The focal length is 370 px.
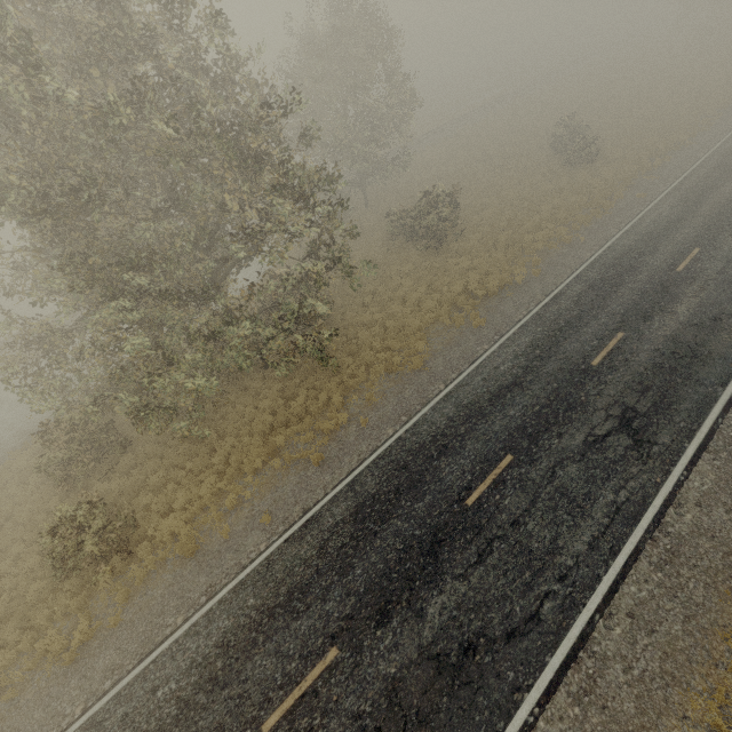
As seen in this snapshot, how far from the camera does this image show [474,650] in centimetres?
860

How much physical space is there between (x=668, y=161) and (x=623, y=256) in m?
13.7

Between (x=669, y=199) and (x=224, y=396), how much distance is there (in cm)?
2725

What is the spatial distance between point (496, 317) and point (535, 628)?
12.6 m

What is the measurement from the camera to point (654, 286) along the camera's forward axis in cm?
1605

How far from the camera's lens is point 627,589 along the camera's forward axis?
887 centimetres

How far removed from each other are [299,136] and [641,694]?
18.1 meters

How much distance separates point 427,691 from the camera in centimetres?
827

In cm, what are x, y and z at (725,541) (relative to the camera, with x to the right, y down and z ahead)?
(895, 437, 911)

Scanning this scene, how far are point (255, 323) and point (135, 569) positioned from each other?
9571 mm

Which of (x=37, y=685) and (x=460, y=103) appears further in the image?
(x=460, y=103)

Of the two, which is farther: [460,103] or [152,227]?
[460,103]

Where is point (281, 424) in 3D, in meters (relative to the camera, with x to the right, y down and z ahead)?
(-3.67, 2.57, 15.96)

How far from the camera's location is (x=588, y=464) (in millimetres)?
11094

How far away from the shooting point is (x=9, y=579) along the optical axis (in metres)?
13.5

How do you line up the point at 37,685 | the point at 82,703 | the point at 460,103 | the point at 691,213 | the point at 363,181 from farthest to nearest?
1. the point at 460,103
2. the point at 363,181
3. the point at 691,213
4. the point at 37,685
5. the point at 82,703

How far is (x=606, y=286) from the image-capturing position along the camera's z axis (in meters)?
16.9

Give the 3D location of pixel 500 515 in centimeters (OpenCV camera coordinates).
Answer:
(390, 434, 1063)

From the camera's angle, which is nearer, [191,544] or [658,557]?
[658,557]

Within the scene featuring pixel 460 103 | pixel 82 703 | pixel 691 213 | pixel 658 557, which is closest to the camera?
pixel 658 557

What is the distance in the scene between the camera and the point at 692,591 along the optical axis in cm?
857
